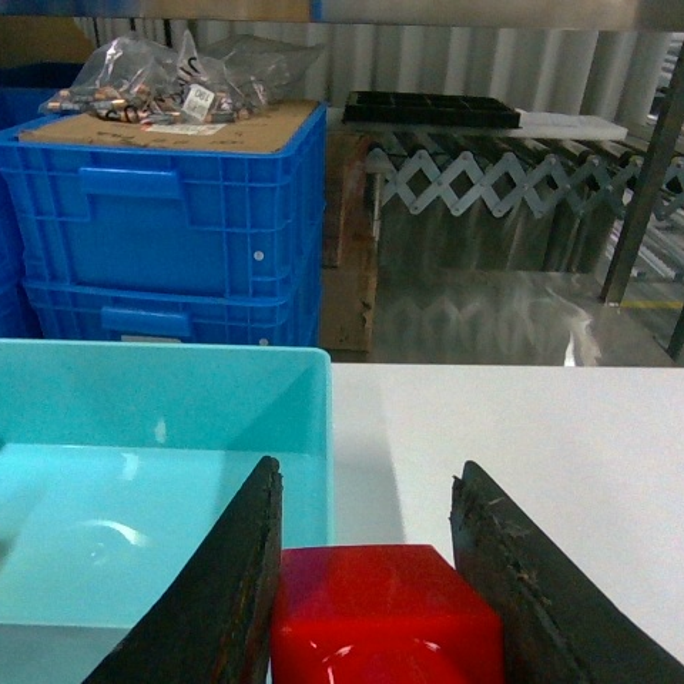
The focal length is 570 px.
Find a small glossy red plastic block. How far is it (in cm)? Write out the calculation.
Pixel: (382, 616)
Edges: (274, 614), (495, 614)
Apparent span = 495 - 274 = 221 px
Actual span: about 3.1 cm
Distance from the camera = focal length * actual span / apparent span = 570 * 3.1 / 221 = 8.0 cm
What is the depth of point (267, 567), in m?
0.079
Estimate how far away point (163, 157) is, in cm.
56.5
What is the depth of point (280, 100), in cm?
89.3
